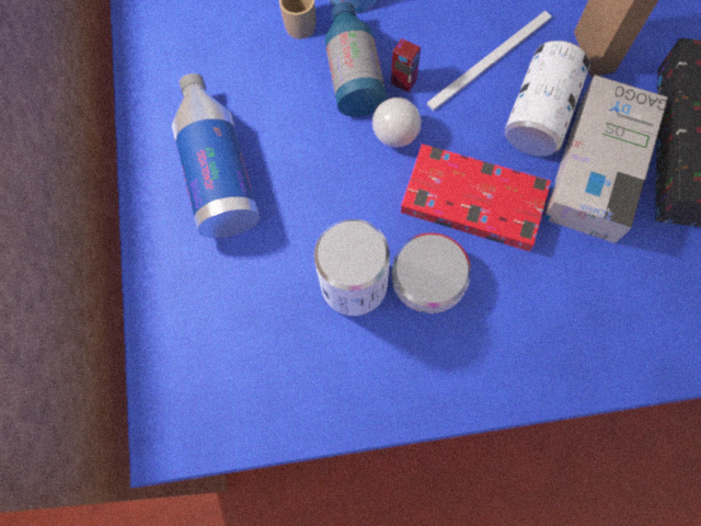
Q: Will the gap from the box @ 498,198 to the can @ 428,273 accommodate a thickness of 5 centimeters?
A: No.
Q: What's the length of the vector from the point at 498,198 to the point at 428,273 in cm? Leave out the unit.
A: 12
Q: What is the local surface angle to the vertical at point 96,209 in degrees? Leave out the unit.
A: 0
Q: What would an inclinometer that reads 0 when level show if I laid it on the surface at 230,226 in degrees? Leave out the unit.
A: 90
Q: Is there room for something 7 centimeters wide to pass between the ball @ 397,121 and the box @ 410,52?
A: No.
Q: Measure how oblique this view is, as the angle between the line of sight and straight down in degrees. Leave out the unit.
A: 18
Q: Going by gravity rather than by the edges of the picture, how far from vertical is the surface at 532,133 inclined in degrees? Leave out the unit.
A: 1
